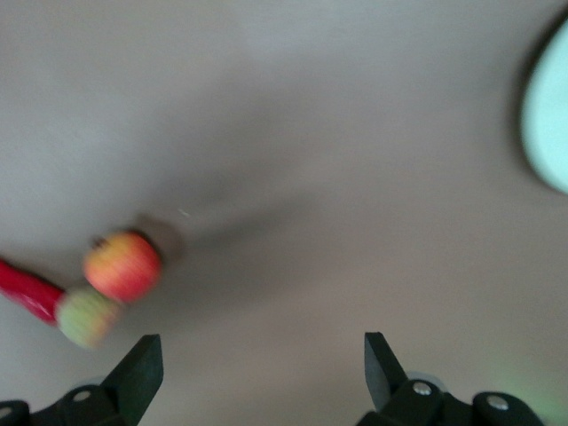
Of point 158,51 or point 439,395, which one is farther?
point 158,51

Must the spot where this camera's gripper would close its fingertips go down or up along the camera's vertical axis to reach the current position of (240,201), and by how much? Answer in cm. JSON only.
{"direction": "up", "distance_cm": 7.6}

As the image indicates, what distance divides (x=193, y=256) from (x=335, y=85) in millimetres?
272

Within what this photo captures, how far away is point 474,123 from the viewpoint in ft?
1.183

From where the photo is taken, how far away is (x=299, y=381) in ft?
1.794

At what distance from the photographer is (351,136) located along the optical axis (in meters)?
0.372

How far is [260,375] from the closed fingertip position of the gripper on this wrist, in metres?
0.430

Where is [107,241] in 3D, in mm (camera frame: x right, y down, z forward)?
(-208, 32, 398)

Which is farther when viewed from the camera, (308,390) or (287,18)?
(308,390)

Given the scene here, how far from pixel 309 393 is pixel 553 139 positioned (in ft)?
1.601

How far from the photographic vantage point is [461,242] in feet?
1.394

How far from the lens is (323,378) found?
543 millimetres

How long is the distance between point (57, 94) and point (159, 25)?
5.41 inches

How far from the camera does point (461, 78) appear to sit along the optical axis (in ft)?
1.121

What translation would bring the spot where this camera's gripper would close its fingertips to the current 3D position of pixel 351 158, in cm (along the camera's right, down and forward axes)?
(8.3, -12.2, 21.9)

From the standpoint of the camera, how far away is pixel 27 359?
1.788 feet

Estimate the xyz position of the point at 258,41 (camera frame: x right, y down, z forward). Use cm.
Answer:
(-2.7, -16.9, 33.4)

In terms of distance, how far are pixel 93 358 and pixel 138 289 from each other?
0.234 m

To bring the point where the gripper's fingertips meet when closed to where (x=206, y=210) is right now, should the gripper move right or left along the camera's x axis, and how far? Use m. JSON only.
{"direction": "left", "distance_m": 0.086}

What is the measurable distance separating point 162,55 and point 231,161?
127mm

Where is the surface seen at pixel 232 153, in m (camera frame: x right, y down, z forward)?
(-0.061, -0.068, 0.385)

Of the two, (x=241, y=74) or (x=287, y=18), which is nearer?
(x=287, y=18)

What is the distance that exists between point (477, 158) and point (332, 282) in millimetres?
229

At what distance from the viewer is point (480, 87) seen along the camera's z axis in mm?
344

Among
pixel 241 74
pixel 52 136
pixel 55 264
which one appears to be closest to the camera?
pixel 241 74

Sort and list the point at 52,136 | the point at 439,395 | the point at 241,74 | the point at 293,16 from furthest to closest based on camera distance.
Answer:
1. the point at 52,136
2. the point at 241,74
3. the point at 293,16
4. the point at 439,395

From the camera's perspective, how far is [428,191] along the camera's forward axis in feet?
1.301
